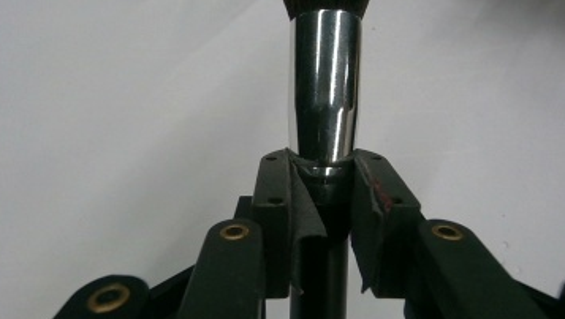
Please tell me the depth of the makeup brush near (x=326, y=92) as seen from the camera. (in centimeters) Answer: Around 7.9 centimeters.
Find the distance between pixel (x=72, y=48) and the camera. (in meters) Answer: Around 0.236 meters.
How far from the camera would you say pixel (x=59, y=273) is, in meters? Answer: Around 0.170 meters.
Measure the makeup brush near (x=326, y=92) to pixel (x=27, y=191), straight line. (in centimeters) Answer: Around 18.7 centimeters.
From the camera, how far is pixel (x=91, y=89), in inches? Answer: Around 8.7 inches.
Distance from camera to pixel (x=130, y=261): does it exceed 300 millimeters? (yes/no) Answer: No.
